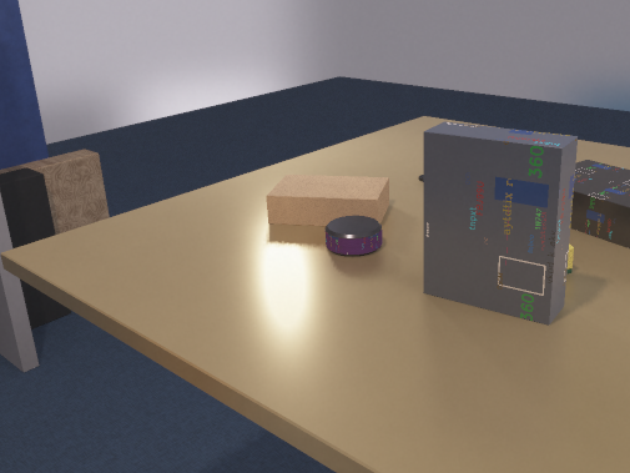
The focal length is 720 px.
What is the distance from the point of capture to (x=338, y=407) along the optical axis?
71.3 centimetres

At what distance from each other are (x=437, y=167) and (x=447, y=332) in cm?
19.5

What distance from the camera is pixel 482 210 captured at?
2.737ft

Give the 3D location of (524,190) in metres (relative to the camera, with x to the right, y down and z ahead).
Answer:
(0.235, -0.052, 0.794)

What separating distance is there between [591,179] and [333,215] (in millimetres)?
414

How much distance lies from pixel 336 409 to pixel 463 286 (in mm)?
264

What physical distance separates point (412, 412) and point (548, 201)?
278mm

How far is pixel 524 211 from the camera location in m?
0.803

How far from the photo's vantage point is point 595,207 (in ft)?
3.444

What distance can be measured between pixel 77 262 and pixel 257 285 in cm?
29.6

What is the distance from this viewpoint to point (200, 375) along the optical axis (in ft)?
2.612

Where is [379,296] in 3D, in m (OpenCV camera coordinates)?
(0.084, 0.077, 0.927)

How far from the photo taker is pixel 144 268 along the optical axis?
104.8 centimetres

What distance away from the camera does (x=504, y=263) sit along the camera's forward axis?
0.841 meters

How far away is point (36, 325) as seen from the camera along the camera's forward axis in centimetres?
270.6

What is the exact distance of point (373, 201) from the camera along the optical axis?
3.690ft

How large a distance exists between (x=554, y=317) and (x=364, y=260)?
0.290m

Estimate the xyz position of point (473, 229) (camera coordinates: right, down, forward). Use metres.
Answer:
(0.189, -0.009, 0.850)
